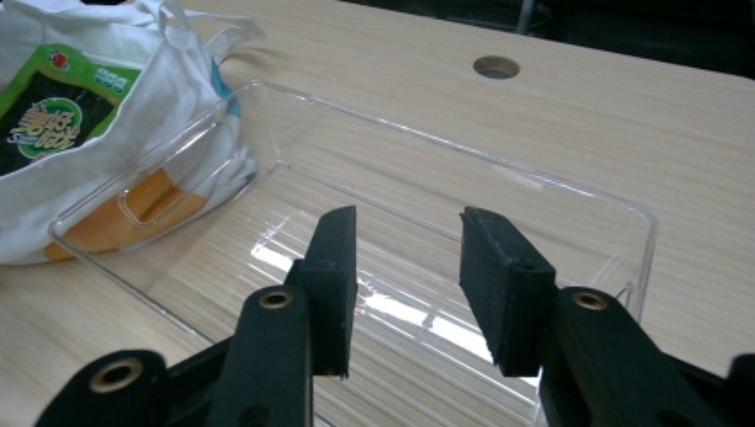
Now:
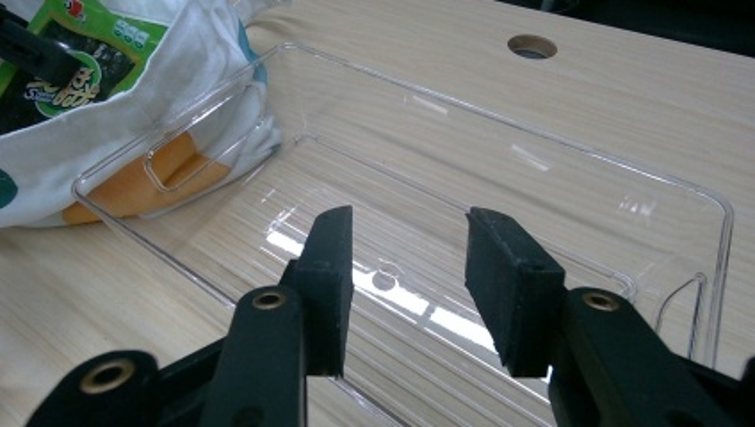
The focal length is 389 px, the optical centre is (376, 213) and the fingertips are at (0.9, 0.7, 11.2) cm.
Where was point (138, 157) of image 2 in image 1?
[113, 196]
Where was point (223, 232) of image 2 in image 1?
[201, 261]
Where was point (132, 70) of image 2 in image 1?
[111, 112]
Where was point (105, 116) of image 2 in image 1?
[80, 160]
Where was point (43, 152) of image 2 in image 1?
[23, 195]
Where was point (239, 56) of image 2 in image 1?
[210, 94]
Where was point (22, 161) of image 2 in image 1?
[4, 204]
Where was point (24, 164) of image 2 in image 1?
[5, 208]
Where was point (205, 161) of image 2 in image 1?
[182, 193]
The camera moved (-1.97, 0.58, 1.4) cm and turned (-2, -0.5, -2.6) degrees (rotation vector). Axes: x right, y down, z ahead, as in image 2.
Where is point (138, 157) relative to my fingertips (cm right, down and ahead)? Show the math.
Same point in image 1: (113, 196)
Lens distortion: small
Without the rotation = (113, 196) rotated by (2, 0.5, 2.6) degrees = (119, 171)
Parallax in x = 119 − 138 = -19 px
Pixels from centre = 119 − 376 = -257 px
Depth = (focal length × move right − pixels from centre × move ahead) / parallax = (389 × (-1.97) − (-257) × 1.4) / (-19) = (-766.33 − (-359.8)) / (-19) = -406.53 / (-19) = 21.4 cm
Right of the camera ≈ -13.3 cm
Down from the camera ≈ -3.1 cm
Offset = (right, down, depth) − fingertips = (-13.3, -3.1, 21.4) − (0.9, 0.7, 11.2) = (-14.2, -3.8, 10.2) cm
If I closed now, would that point be between the fingertips? no
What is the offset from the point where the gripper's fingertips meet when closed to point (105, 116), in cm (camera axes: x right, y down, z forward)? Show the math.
Same point in image 1: (80, 160)
Lens distortion: small, but the point shifts too little to triangulate reliably
Estimated depth ≈ 18.5 cm
Right of the camera = (x − centre x) × depth / focal length = (105 − 376) × 18.5 / 389 = -12.9 cm
Down from the camera = (y − centre y) × depth / focal length = (116 − 213) × 18.5 / 389 = -4.6 cm
Offset = (right, down, depth) − fingertips = (-12.9, -4.6, 18.5) − (0.9, 0.7, 11.2) = (-13.8, -5.3, 7.3) cm
If I closed now, would that point be between the fingertips? no
